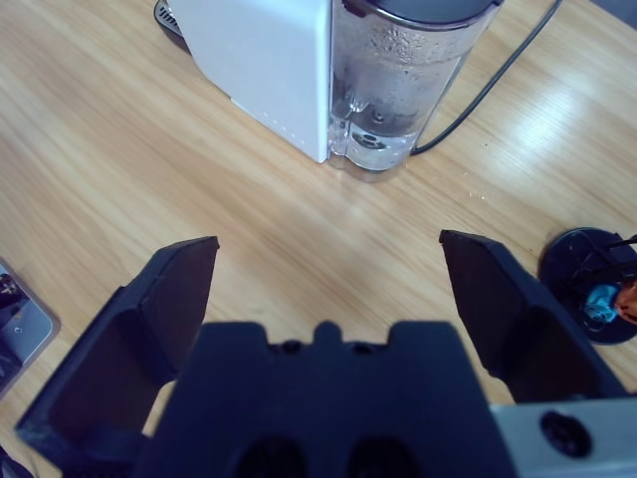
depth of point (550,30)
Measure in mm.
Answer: Approximately 353 millimeters.
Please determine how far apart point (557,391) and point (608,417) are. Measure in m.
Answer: Looks like 0.023 meters.
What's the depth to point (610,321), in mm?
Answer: Its depth is about 237 millimeters.
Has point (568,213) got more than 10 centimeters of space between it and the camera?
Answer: yes
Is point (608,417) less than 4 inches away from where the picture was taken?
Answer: yes
